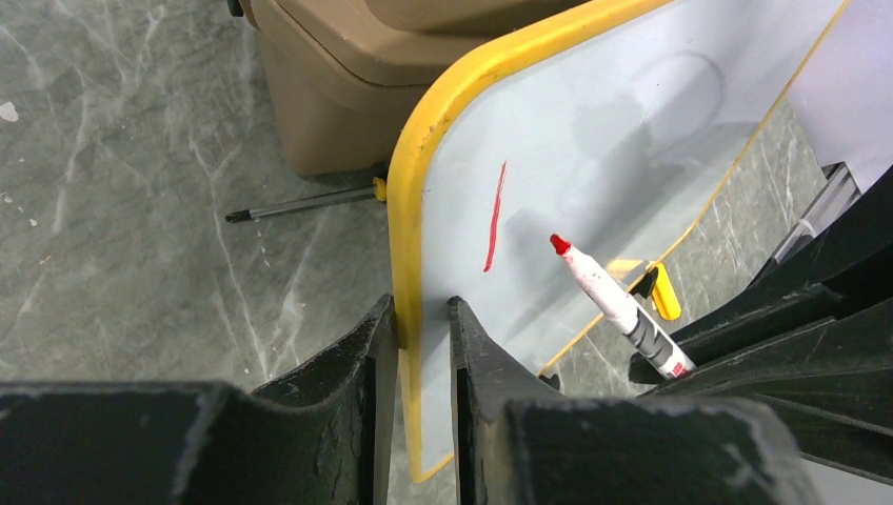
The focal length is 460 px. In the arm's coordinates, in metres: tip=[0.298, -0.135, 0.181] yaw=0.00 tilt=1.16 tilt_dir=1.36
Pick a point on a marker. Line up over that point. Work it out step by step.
Marker: at (624, 312)
Where the gripper would land: (322, 332)
Offset right in the image ≈ 0.045 m
Offset up in the image ≈ -0.003 m
Image right, in the arm's axes = (cos(yaw), sin(yaw)) = (cos(0.00), sin(0.00)) = (1.000, 0.000)
Image up, in the arm's axes = (-sin(yaw), cos(yaw)) = (0.000, 1.000)
Move = offset right × image right + offset up × image up = 0.045 × (1.000, 0.000) + (-0.003) × (0.000, 1.000) = (0.045, -0.003) m
Goal = tip + move = (0.298, -0.135) + (0.045, -0.003) = (0.343, -0.138) m
Distance to move = √(0.045² + (-0.003)²) = 0.045 m
Lined up before the move (within 0.02 m)? 0.045 ≥ 0.02, so no
